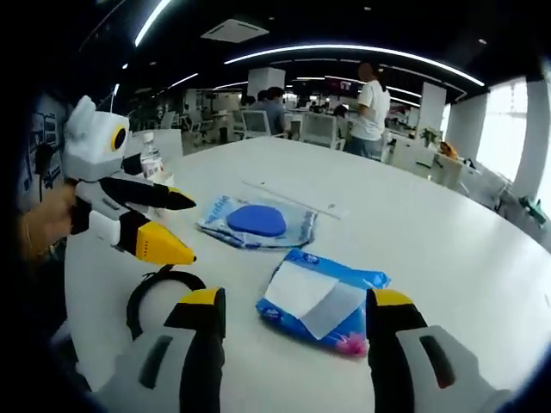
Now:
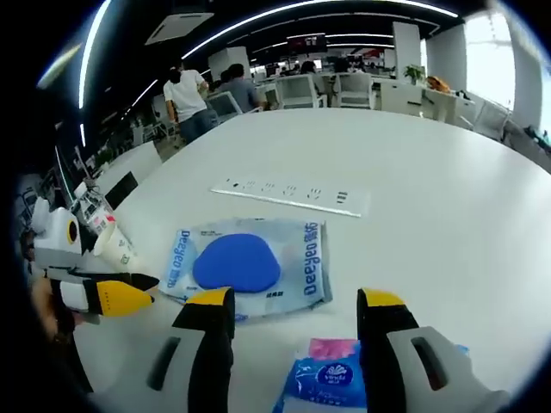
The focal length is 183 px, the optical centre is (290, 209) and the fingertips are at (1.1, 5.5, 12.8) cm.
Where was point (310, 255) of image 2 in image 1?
[306, 223]
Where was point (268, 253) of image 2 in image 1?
[281, 219]
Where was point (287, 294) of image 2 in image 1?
[288, 238]
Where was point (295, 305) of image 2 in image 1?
[292, 243]
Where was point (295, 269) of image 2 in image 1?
[295, 228]
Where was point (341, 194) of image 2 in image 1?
[331, 204]
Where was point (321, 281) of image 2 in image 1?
[309, 234]
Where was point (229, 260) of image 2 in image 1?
[255, 217]
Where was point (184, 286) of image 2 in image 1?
[218, 224]
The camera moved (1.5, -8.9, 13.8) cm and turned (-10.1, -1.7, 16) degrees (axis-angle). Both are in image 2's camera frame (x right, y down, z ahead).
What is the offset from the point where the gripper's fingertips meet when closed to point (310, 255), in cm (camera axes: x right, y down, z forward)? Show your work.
In image 1: (306, 223)
Lens distortion: small
With the camera's turn undone = (306, 223) rotated by (10.1, 1.7, -16) degrees = (310, 185)
Parallax in y = 185 - 255 = -70 px
Pixels from centre = 185 - 209 = -24 px
Depth = (focal length * move down - pixels from centre * move ahead) / parallax = (183 * (-8.9) - (-24) * 13.8) / (-70) = (-1628.7 - (-331.2)) / (-70) = -1297.5 / (-70) = 18.5 cm
Right of the camera = (x - centre x) * depth / focal length = (310 - 290) * 18.5 / 183 = 2.0 cm
Down from the camera = (y - centre y) * depth / focal length = (255 - 209) * 18.5 / 183 = 4.7 cm
Offset = (right, down, depth) - fingertips = (2.0, 4.7, 18.5) - (1.1, 5.5, 12.8) = (0.9, -0.8, 5.7) cm
Would closing now pinch that exact spot? no
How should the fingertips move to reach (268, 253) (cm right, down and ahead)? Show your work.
In image 1: (281, 219)
Lens distortion: small
With the camera's turn undone = (281, 219) rotated by (10.1, 1.7, -16) degrees = (285, 188)
Parallax in y = 188 - 253 = -65 px
Pixels from centre = 188 - 209 = -21 px
Depth = (focal length * move down - pixels from centre * move ahead) / parallax = (183 * (-8.9) - (-21) * 13.8) / (-65) = (-1628.7 - (-289.8)) / (-65) = -1338.9 / (-65) = 20.6 cm
Right of the camera = (x - centre x) * depth / focal length = (268 - 290) * 20.6 / 183 = -2.5 cm
Down from the camera = (y - centre y) * depth / focal length = (253 - 209) * 20.6 / 183 = 5.0 cm
Offset = (right, down, depth) - fingertips = (-2.5, 5.0, 20.6) - (1.1, 5.5, 12.8) = (-3.6, -0.5, 7.8) cm
Would closing now pinch that exact spot? no
